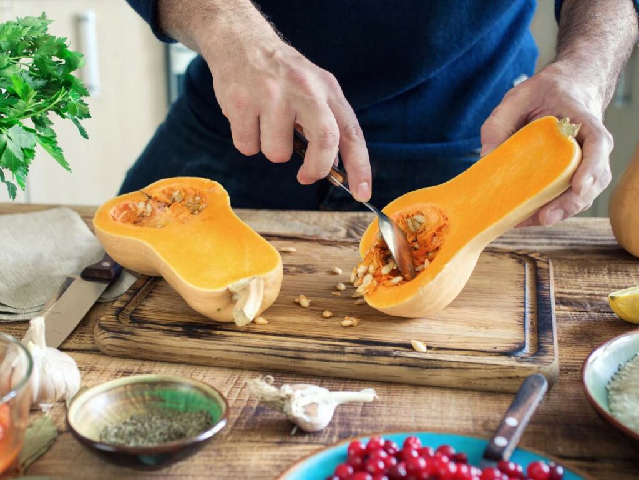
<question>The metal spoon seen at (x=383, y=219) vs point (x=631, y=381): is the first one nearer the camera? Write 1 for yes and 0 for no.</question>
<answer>0</answer>
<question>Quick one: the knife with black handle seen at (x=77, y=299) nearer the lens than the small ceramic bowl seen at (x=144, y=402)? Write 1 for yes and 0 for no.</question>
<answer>0</answer>
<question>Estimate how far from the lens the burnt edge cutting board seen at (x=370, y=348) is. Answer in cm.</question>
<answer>The burnt edge cutting board seen at (x=370, y=348) sits about 78.7 cm away.</answer>
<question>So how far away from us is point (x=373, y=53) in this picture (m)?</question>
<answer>The depth is 1.090 m.</answer>
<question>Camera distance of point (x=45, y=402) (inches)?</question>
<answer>The camera is 28.9 in from point (x=45, y=402).</answer>
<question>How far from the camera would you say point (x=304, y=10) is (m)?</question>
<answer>That's 1.078 m.</answer>
